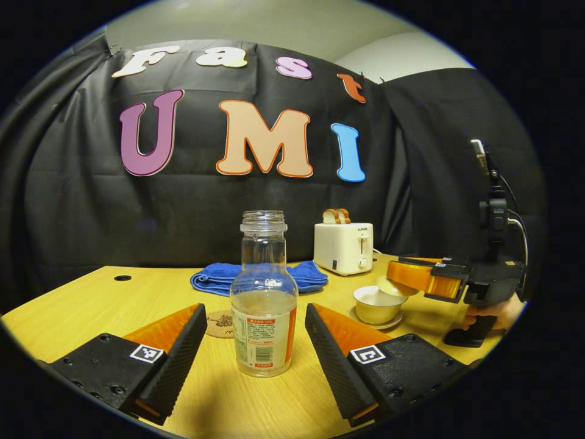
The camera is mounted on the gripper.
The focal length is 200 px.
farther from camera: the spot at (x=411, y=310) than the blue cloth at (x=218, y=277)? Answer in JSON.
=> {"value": false}
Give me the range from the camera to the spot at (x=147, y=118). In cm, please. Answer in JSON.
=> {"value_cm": 44.7}
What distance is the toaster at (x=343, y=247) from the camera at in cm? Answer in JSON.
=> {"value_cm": 52.1}
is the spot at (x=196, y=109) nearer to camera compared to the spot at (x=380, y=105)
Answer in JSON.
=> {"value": true}
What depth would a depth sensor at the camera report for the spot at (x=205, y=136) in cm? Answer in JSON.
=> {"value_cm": 53.5}
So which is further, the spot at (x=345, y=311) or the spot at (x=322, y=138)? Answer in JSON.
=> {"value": "spot at (x=322, y=138)"}
